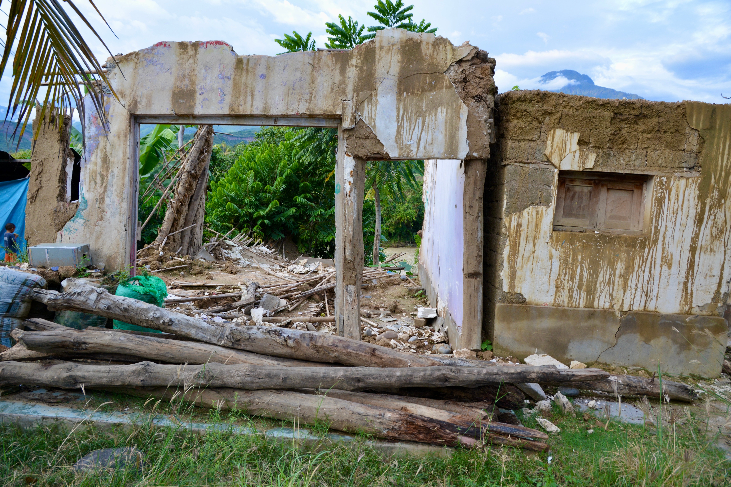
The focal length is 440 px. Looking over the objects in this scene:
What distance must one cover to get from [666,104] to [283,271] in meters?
7.83

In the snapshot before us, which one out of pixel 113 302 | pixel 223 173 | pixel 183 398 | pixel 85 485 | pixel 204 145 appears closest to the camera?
pixel 85 485

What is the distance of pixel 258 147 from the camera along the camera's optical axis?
1766 centimetres

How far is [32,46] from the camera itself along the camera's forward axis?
231 centimetres

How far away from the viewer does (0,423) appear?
3.18 meters

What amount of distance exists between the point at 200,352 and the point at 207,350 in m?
0.06

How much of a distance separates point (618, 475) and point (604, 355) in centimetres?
271

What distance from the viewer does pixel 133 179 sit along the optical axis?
5637 millimetres

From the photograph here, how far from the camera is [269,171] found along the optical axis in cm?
1471

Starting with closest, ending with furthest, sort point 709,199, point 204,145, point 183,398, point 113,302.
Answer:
1. point 183,398
2. point 113,302
3. point 709,199
4. point 204,145

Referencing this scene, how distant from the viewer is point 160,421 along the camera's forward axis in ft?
10.7

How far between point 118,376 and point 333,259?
10883 mm

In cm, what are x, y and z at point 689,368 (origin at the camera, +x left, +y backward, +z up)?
(-387, -523, -149)

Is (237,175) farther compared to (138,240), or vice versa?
(237,175)

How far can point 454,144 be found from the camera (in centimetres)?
509

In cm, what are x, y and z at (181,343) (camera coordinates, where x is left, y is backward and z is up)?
(158, -377, -86)

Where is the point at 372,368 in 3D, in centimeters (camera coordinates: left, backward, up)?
(-5, -348, -100)

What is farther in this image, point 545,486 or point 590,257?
point 590,257

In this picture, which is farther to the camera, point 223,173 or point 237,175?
point 223,173

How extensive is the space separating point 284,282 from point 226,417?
523 cm

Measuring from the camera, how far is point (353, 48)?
519 centimetres

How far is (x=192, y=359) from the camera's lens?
3676mm

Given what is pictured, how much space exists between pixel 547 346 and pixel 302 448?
3.40 m
